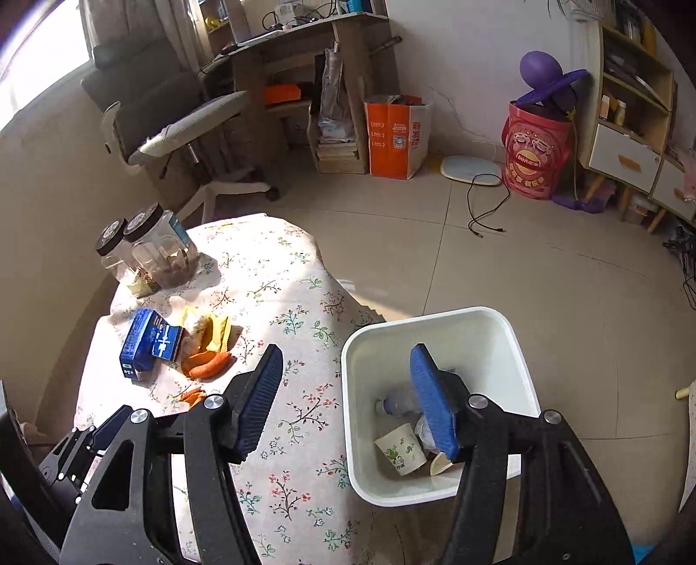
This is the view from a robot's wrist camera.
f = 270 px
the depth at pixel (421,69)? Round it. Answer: approx. 86 centimetres
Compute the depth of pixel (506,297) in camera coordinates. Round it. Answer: approx. 62 centimetres
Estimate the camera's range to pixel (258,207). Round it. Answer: approx. 111 centimetres
